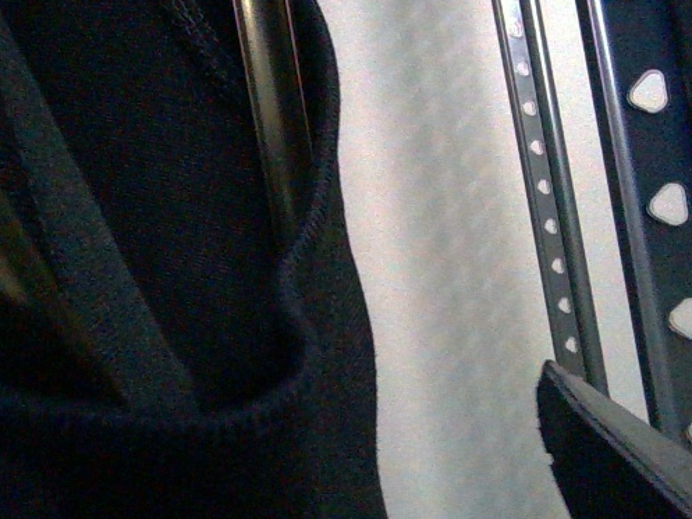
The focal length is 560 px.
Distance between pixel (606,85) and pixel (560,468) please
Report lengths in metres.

approximately 0.217 m

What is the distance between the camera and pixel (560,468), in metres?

approximately 0.096 m

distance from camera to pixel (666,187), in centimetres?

approximately 25.7 cm

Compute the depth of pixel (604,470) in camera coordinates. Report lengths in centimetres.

approximately 8.5 cm

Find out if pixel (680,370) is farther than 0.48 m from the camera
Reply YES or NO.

NO

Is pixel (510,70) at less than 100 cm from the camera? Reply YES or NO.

YES

